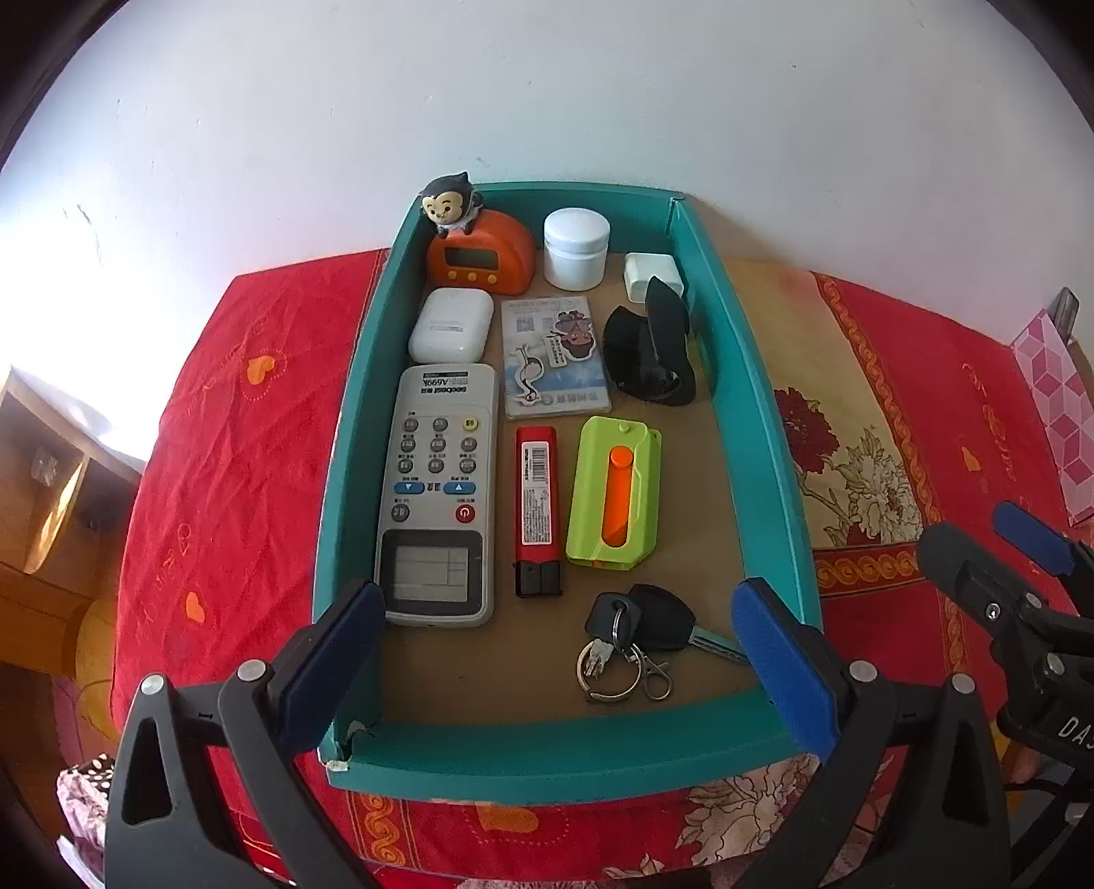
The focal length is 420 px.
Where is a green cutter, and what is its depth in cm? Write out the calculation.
Position in the image: (616, 496)
Opposite edges: (573, 488), (658, 499)
Apparent size = √((658 - 573)² + (499 - 488)²) = 86 px
True size ≈ 4.1 cm
Depth = focal length × true size / apparent size = 420 × 4.1 / 86 = 20.0 cm
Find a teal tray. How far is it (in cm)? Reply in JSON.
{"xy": [736, 356], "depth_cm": 20.3}
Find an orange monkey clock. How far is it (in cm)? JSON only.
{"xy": [479, 250], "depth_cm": 25.6}
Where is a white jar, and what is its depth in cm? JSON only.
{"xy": [576, 248], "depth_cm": 25.6}
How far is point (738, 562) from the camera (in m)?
0.198
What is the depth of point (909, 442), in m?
0.235
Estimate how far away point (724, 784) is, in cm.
14.7
